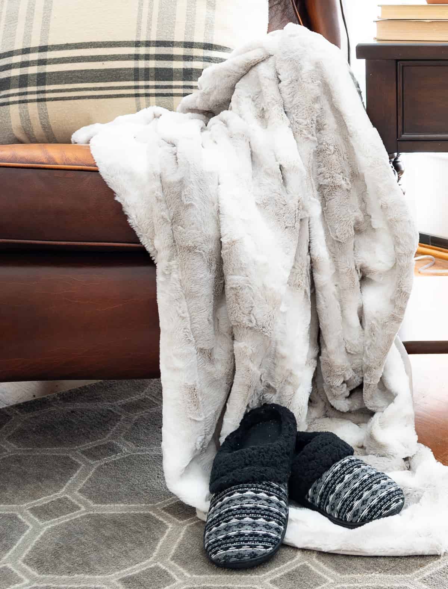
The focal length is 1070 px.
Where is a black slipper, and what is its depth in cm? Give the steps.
Location: (251, 489)
Edge pixels: (232, 567), (272, 404)
Apparent size = √((272 - 232)² + (567 - 404)²) = 168 px
Physical size ≈ 22.3 cm
Distance from the camera = focal length × physical size / apparent size = 1070 × 22.3 / 168 = 142.0 cm
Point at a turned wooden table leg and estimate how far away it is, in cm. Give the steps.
Location: (397, 168)
Edge pixels: (394, 153), (403, 193)
Apparent size = √((403 - 394)² + (193 - 153)²) = 41 px
Physical size ≈ 7.1 cm
Distance from the camera = focal length × physical size / apparent size = 1070 × 7.1 / 41 = 185.3 cm
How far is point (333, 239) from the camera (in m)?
1.62
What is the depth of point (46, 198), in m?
1.53
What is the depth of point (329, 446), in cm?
147.9
